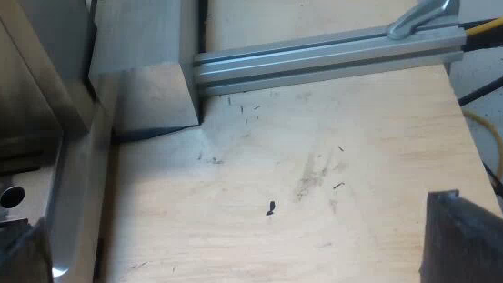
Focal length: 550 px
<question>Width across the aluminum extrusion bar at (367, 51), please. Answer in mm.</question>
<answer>~39 mm</answer>
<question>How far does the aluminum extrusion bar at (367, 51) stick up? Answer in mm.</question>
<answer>~28 mm</answer>
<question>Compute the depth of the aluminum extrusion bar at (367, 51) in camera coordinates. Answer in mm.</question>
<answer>~490 mm</answer>
